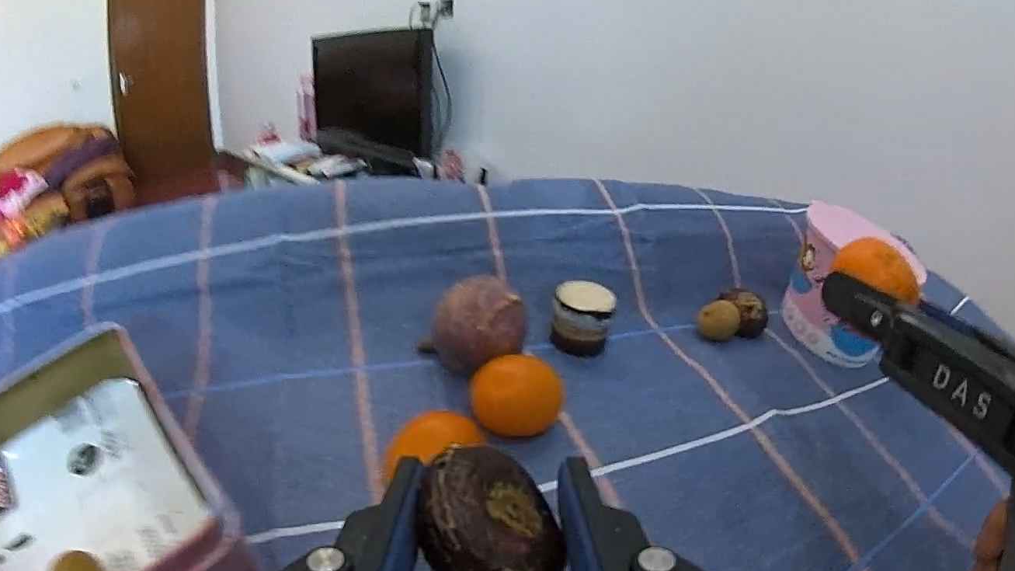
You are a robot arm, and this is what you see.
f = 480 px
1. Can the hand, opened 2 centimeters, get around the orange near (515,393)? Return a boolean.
false
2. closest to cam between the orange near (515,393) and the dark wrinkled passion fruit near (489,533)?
the dark wrinkled passion fruit
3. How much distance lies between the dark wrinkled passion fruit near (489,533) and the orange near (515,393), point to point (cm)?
about 10.4 centimeters
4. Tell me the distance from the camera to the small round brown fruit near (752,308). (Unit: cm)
about 28.2 centimeters
